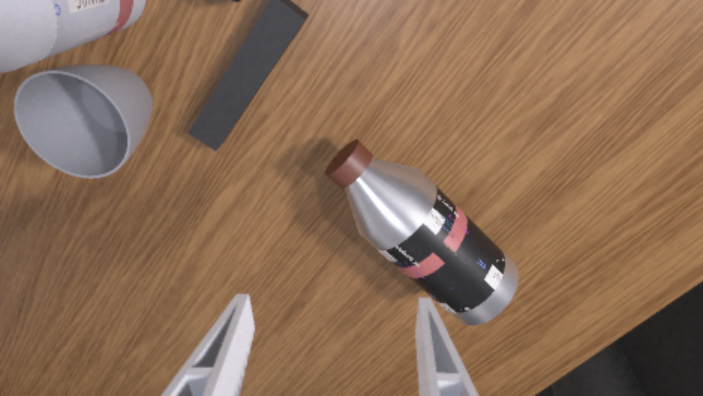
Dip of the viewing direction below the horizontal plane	58°
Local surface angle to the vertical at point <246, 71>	90°
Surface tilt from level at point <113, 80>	79°
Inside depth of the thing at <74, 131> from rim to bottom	4.5 cm
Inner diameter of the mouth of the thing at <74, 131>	6.5 cm
